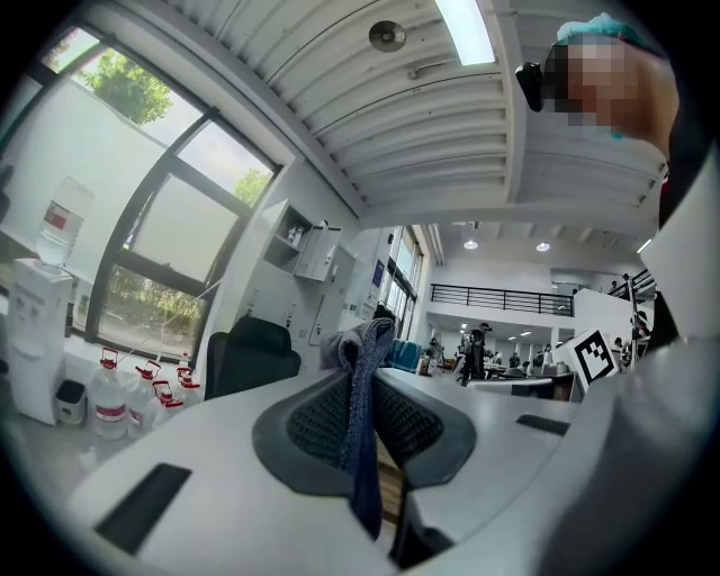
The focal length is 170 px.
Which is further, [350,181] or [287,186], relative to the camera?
[350,181]

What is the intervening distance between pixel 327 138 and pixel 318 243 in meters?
1.36

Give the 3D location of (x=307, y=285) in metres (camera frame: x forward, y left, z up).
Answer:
(1.283, 0.380, 0.000)

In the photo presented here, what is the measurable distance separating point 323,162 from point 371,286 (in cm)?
204.7

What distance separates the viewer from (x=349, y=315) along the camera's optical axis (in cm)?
171.1

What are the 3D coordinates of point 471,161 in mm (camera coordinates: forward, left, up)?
(1346, -1193, 1290)

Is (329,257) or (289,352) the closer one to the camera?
(289,352)

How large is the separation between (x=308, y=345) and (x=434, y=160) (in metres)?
2.19

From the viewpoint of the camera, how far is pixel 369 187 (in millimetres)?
2142

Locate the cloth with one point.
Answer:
[362,428]

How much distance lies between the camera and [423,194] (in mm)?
1960

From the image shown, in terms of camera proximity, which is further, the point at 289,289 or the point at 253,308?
the point at 289,289

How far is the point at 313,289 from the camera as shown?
52.49 inches

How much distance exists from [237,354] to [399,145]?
2.22 m

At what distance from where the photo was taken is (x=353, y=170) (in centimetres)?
193.0

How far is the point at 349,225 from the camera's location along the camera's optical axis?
2.37 metres

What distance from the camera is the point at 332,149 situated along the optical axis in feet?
5.45

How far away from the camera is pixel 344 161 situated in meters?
1.81
